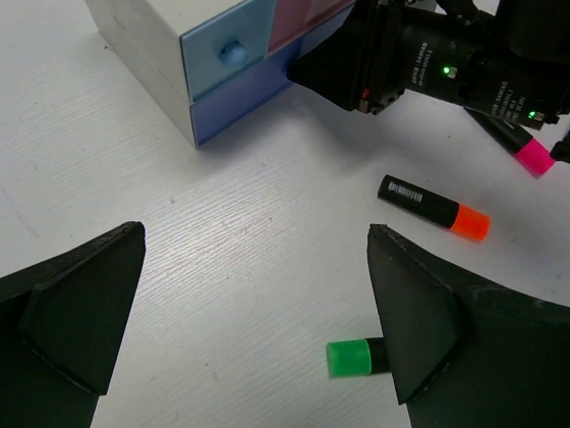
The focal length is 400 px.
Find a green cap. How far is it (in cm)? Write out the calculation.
Pixel: (349, 357)
Edges: (328, 360), (371, 357)
Span in pixels = √((371 − 328)² + (360 − 357)²) = 43 px
Real span ≈ 3.4 cm
Distance = focal length × real span ÷ span in pixels = 400 × 3.4 ÷ 43 = 31.6 cm
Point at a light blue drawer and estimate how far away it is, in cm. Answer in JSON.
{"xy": [225, 46], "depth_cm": 26.4}
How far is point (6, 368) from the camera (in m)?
0.073
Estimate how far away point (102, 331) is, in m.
0.114
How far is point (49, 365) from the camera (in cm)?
8.8
